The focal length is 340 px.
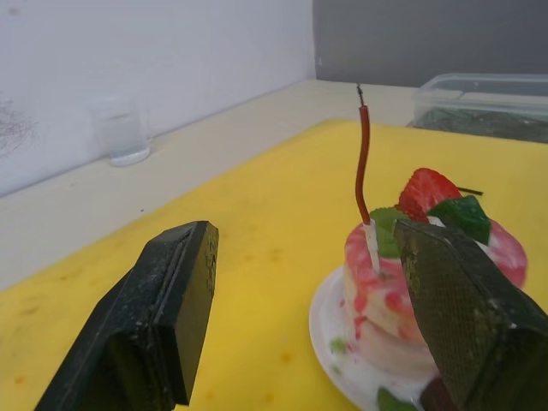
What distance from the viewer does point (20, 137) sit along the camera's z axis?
0.501m

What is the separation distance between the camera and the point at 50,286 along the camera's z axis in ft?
0.943

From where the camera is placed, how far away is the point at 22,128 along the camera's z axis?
1.638ft

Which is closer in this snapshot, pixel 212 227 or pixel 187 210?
pixel 212 227

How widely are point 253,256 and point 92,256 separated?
0.515 feet

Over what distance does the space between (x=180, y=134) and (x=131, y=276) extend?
615 millimetres

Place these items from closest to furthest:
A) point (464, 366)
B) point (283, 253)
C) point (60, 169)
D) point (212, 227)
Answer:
point (464, 366) < point (212, 227) < point (283, 253) < point (60, 169)

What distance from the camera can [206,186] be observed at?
40.5cm

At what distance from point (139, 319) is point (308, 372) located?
0.160m

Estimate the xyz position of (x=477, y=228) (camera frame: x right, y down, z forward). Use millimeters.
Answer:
(90, 9, 151)

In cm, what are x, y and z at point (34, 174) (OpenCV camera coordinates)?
(-38.4, -5.3, 52.7)

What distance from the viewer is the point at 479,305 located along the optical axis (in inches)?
2.38

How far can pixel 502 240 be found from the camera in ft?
0.513

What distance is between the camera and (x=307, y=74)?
0.948 meters

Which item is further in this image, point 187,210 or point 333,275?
point 187,210

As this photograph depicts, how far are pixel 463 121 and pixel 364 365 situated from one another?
1.274ft

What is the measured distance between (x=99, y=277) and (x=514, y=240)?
298 millimetres

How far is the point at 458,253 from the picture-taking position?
70 mm

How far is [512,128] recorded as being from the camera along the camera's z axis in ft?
1.340

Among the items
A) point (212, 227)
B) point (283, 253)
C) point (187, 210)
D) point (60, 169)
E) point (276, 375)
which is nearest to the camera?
point (212, 227)

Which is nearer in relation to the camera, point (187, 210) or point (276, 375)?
point (276, 375)

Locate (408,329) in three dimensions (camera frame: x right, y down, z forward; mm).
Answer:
(58, 54, 149)
